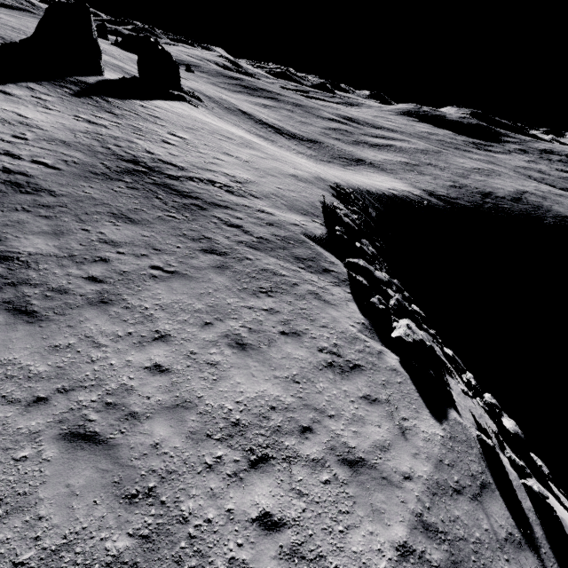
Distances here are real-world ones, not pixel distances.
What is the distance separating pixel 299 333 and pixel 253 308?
5.92ft

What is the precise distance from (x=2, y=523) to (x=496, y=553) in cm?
938

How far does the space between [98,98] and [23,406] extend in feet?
101

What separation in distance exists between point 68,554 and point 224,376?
12.9 ft

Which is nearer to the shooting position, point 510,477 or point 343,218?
point 510,477

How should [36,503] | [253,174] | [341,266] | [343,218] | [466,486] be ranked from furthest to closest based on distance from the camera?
[253,174] → [343,218] → [341,266] → [466,486] → [36,503]

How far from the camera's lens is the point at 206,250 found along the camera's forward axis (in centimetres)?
1188

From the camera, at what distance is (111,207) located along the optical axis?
41.1 ft

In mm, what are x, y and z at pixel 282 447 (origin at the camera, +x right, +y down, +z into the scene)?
(-30, 3700, 6418)

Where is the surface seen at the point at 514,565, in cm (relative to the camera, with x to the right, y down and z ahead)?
(493, 603, 607)

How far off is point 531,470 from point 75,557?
531 inches

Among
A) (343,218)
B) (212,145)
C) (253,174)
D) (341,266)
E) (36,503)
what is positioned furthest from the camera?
(212,145)

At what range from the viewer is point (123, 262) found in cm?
1001

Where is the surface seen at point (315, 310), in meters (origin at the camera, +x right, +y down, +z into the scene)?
(1.17, 0.98, 10.58)

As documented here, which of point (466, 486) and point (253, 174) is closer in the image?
point (466, 486)

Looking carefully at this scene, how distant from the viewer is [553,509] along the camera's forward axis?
295 inches

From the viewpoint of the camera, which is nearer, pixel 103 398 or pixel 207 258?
pixel 103 398

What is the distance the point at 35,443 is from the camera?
5363mm

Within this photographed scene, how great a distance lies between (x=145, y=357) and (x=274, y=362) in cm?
345

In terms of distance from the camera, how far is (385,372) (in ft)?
29.8

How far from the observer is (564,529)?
7203 millimetres

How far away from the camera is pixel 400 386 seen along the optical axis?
28.9 feet

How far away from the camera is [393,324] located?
36.8 ft
